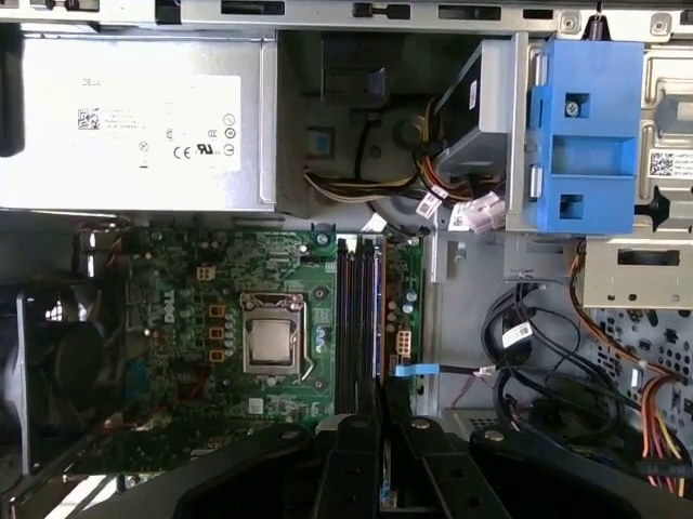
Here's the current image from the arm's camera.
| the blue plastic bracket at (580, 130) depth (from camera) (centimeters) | 18.1 |
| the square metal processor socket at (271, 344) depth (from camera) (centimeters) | 34.2 |
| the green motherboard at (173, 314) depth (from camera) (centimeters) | 34.6 |
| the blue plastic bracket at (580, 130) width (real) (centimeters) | 4.5 |
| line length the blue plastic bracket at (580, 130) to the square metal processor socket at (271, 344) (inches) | 10.1 |
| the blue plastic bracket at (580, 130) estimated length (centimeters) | 8.1 |
